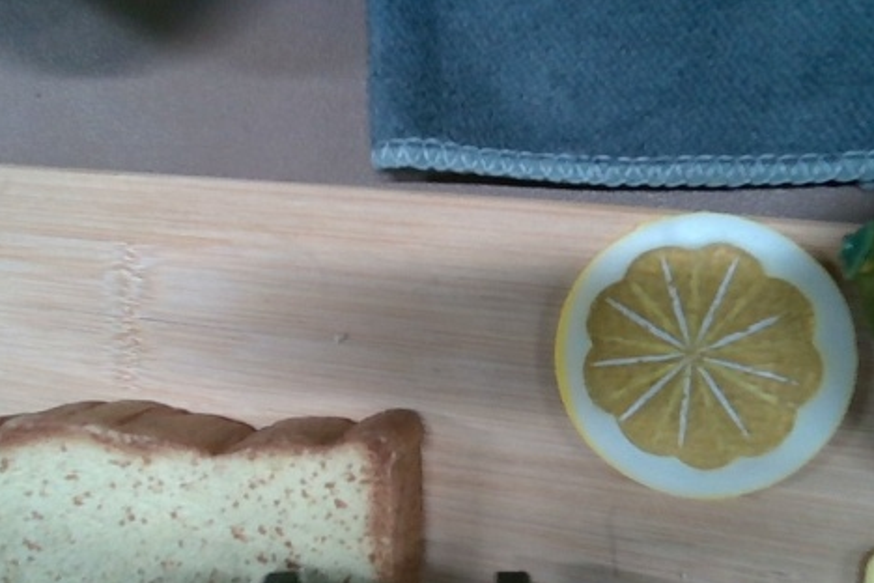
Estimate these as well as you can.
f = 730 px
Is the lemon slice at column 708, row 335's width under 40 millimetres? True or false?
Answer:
false
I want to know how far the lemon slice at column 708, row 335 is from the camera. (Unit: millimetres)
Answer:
146 millimetres
